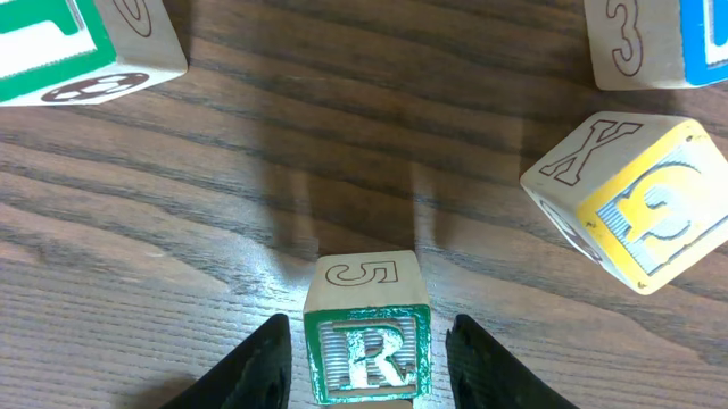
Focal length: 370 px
Relative to the camera, the green-bordered cube located at <68, 51> sits at a depth of 0.069m.
Seen from the camera, the surface at <347, 205> lies at a depth of 0.109m.
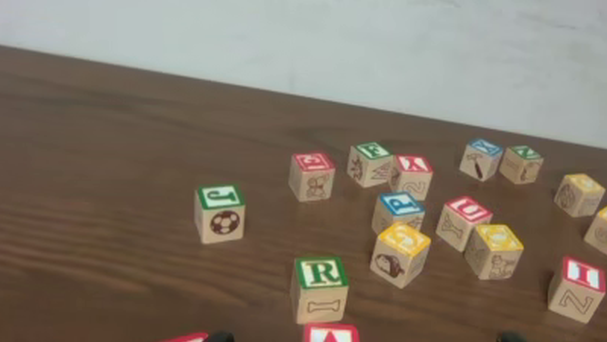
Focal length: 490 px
Relative to the camera, the surface at <537, 245> sits at a depth of 0.406m.
Seen from the camera, the surface at <333, 145> lies at a depth of 0.518m.
